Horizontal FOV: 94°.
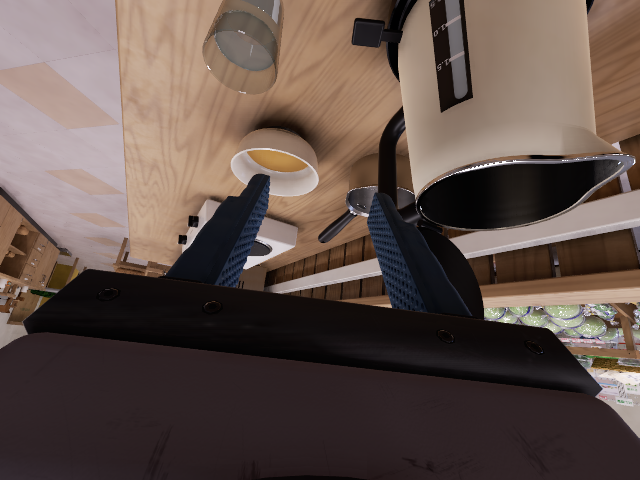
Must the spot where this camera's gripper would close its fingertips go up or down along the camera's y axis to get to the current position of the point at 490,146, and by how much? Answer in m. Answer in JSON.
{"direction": "up", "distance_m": 0.033}

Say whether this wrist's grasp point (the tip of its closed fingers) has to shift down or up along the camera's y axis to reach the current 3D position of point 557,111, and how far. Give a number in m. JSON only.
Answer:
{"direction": "up", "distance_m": 0.054}

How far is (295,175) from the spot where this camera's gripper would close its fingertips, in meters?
0.385

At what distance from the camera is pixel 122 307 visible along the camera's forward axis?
0.220 feet

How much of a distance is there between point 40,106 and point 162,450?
2.612 m

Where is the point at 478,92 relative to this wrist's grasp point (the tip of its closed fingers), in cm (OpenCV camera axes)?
(10.9, -7.4, -0.2)

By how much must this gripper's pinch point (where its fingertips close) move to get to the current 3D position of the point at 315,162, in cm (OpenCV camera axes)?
(-0.8, -10.0, 28.3)

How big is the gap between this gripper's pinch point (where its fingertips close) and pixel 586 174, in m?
0.192

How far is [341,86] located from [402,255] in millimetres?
348

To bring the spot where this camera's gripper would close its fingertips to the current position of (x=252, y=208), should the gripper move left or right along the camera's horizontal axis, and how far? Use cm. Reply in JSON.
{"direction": "left", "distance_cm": 3.4}

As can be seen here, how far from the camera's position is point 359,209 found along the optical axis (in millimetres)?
619

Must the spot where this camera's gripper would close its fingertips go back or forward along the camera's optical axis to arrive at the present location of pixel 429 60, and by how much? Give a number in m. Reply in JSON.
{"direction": "forward", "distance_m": 0.035}

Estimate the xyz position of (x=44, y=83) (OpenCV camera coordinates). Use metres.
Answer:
(-1.524, -0.866, 1.643)

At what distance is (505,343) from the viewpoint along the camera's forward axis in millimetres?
77

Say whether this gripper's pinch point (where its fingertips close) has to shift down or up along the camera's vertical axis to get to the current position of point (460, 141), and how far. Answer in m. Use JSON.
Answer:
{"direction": "up", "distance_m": 0.040}

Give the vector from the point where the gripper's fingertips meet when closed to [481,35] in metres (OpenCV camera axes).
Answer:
(0.115, -0.119, 0.007)

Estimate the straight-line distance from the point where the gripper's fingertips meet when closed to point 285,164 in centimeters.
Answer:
37.2

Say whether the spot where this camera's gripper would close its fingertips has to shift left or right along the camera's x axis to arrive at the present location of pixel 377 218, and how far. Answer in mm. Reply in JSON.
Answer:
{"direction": "right", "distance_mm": 35}

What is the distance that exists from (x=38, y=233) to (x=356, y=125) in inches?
223.34

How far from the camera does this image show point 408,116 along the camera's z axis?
26.8 cm
